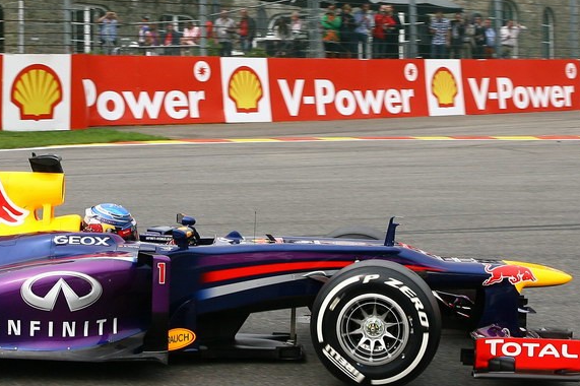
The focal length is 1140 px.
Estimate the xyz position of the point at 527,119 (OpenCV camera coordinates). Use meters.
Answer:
(4.22, -1.33, 20.84)

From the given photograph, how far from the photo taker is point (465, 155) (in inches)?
520

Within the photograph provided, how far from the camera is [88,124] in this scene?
55.5 feet

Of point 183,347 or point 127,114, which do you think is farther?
point 127,114

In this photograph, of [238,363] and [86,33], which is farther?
[86,33]

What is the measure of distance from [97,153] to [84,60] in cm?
410

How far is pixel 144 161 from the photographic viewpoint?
12248mm

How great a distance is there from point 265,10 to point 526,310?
50.8 feet

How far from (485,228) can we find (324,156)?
5308mm

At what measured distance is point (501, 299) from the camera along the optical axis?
440 centimetres

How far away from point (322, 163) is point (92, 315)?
26.5 feet

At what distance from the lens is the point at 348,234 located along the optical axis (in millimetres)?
5203

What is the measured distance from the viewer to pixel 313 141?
15.2 meters

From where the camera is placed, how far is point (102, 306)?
4.30m

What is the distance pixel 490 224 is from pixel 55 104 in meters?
9.81

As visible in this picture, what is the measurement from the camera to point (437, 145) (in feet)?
48.0

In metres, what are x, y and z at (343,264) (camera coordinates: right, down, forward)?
(0.20, 0.27, 4.43)

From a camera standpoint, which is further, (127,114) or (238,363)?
(127,114)

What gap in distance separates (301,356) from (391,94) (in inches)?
635

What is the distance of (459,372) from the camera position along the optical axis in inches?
180

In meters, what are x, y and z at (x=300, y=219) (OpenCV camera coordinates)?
(0.07, 0.19, 8.07)
